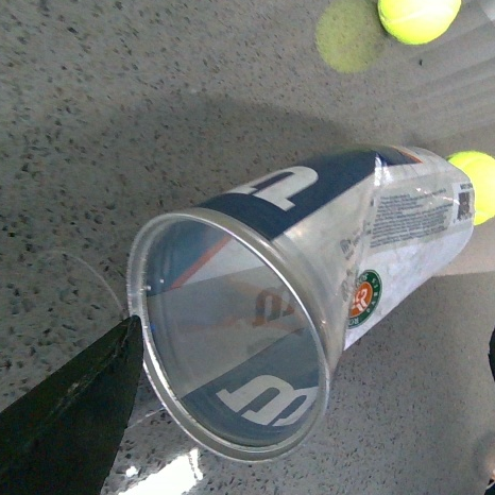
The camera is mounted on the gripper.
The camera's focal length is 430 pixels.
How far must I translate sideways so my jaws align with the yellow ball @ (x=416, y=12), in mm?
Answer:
Right 108 millimeters.
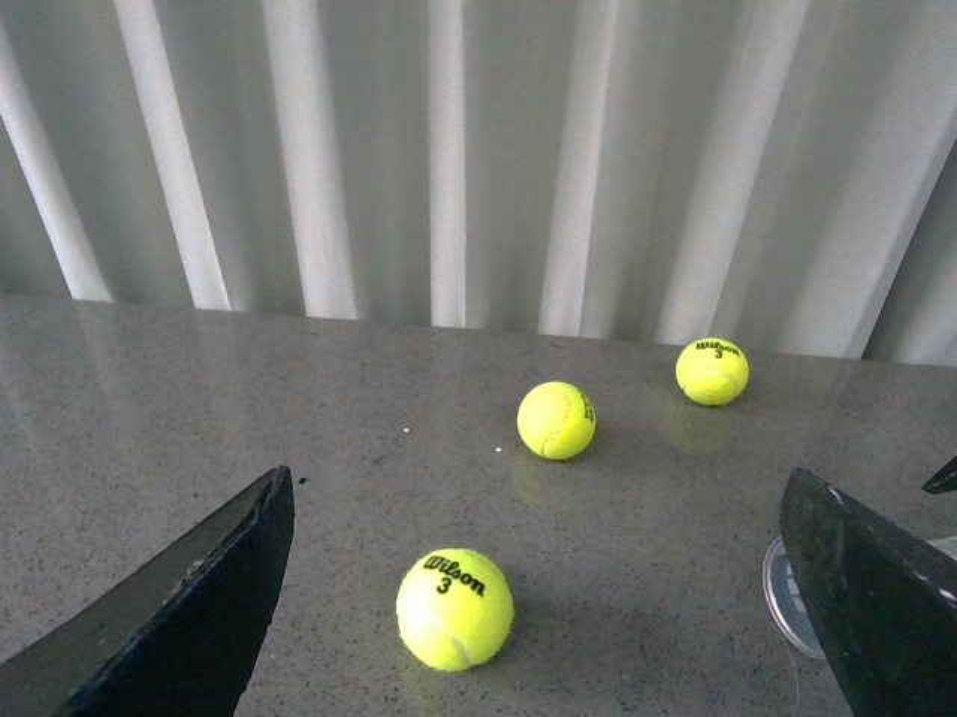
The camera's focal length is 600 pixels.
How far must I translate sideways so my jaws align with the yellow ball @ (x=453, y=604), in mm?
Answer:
Left 22 millimeters.
